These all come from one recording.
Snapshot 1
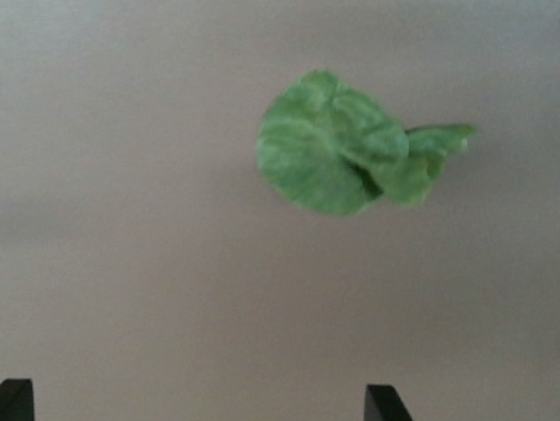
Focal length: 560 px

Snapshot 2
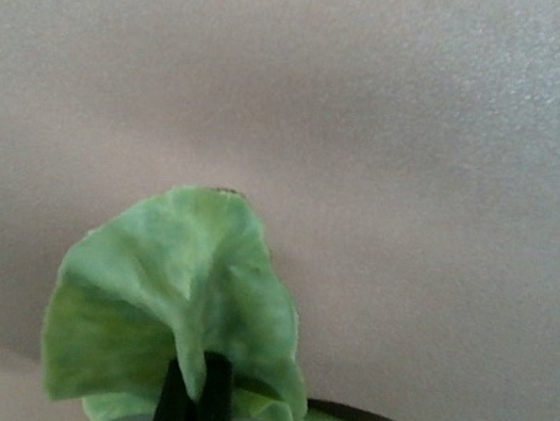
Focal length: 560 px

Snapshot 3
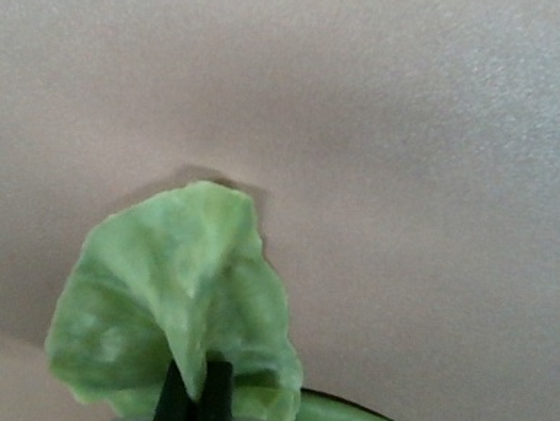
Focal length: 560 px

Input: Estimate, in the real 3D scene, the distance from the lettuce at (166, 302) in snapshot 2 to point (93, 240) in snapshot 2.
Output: 24 mm.
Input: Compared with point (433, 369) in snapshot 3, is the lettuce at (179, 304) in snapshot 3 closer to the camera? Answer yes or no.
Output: Yes.
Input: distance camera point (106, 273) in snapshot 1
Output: 394 mm.
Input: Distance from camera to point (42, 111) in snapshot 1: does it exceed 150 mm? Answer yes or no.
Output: Yes.
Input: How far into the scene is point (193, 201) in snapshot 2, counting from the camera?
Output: 139 mm.
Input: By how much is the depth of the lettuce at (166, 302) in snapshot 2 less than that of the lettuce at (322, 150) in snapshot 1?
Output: 236 mm.
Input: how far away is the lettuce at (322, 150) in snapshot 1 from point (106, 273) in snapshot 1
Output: 175 mm.
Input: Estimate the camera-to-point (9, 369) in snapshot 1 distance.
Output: 412 mm.
